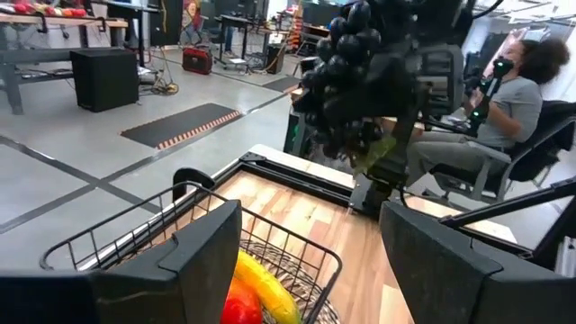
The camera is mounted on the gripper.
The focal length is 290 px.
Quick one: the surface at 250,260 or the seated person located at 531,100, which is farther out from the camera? The seated person located at 531,100
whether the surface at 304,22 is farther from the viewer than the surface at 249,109 Yes
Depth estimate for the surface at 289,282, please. 0.49 metres
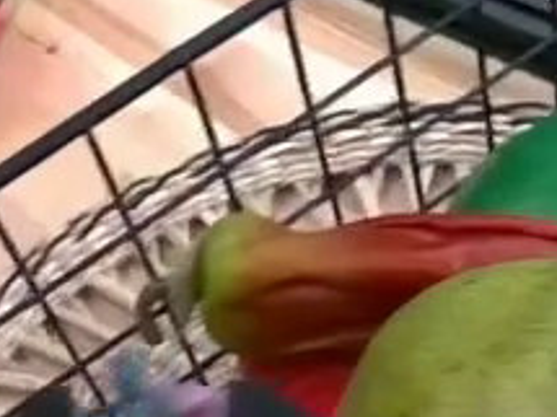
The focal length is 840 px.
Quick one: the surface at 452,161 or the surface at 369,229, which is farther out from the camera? The surface at 452,161
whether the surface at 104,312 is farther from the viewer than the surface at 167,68 Yes
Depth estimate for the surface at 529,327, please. 0.14 metres
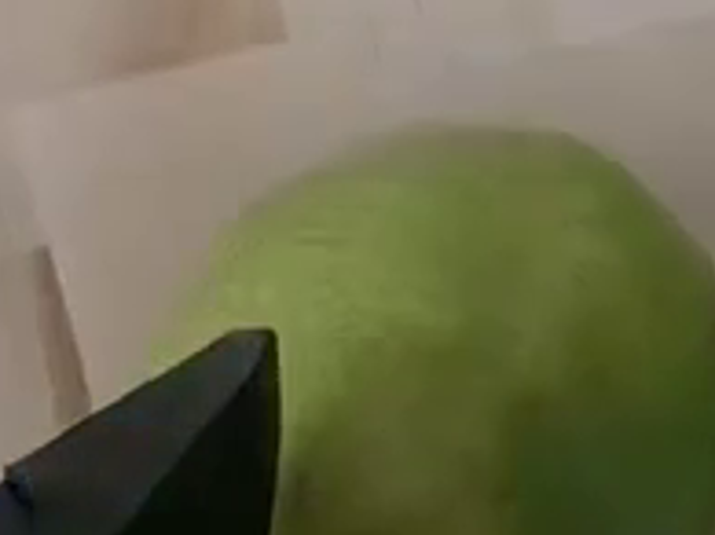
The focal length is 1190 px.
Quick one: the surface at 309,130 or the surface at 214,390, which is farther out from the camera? The surface at 309,130
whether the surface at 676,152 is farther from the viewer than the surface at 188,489 Yes
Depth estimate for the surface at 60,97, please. 0.20 metres
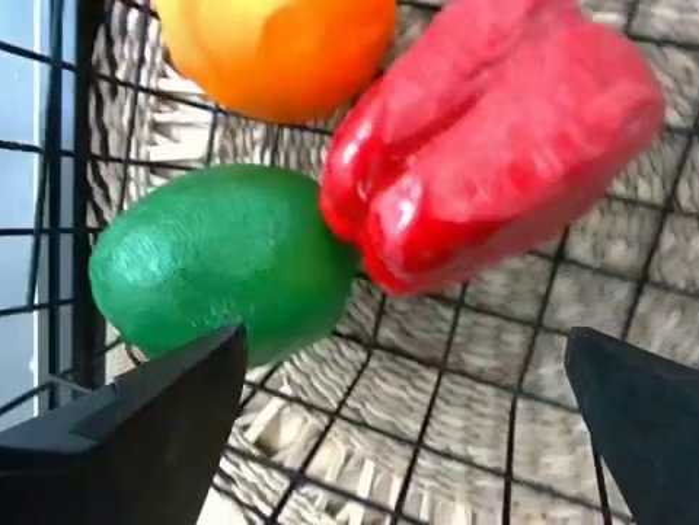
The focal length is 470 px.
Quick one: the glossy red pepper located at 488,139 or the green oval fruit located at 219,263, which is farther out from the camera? The green oval fruit
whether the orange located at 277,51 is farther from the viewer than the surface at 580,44 Yes
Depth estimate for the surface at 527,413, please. 0.17 metres
